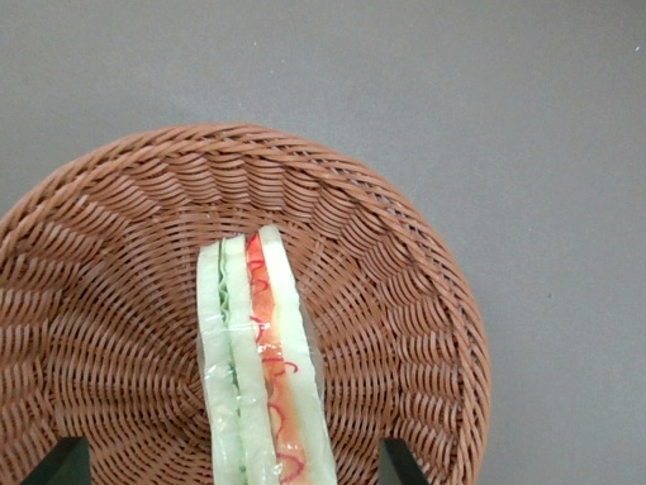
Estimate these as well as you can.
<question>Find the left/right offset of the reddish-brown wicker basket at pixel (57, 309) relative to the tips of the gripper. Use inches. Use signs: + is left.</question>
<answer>4.7</answer>
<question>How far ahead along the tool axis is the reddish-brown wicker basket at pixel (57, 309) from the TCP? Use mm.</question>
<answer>139</answer>
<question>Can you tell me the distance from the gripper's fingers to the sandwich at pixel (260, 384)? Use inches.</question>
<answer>2.0</answer>
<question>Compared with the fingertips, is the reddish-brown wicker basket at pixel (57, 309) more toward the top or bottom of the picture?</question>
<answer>top</answer>
